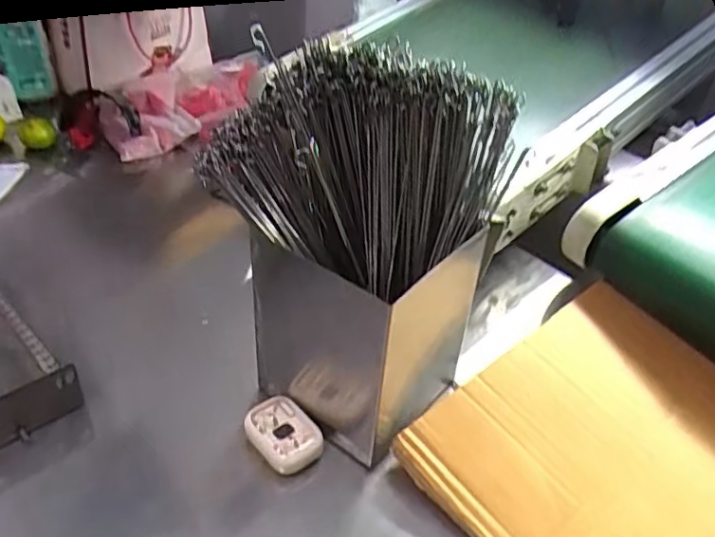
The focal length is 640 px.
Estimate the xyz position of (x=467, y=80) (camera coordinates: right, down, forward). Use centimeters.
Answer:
(9.1, -15.5, 52.3)

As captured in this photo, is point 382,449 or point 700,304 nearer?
point 382,449

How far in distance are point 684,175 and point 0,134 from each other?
1.05 metres

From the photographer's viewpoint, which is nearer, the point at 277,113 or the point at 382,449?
the point at 277,113

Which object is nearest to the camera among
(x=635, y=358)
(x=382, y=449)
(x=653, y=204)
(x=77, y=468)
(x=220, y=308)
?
(x=382, y=449)

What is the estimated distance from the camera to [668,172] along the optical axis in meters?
0.79

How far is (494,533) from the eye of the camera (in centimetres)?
54.0

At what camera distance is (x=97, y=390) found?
1237mm

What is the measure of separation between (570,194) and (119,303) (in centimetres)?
73.5

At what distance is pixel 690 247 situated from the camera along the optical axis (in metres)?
0.71

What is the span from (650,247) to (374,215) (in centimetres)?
36.0

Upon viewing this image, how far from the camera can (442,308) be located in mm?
587

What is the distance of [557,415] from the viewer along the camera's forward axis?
634 millimetres

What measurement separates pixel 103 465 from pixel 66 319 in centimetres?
34.8

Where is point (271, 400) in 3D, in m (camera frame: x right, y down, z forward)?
(-0.084, 0.129, 0.623)

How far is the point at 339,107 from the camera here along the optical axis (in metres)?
0.52

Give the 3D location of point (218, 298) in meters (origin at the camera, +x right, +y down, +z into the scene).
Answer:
(-0.216, 0.046, 0.990)

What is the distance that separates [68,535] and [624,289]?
1258 mm

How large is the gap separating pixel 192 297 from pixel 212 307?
3.5 centimetres

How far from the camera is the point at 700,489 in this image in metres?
0.59

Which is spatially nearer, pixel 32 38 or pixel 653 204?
pixel 653 204

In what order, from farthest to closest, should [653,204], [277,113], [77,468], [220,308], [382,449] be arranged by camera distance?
[77,468] → [220,308] → [653,204] → [382,449] → [277,113]

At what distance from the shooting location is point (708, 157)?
824 millimetres
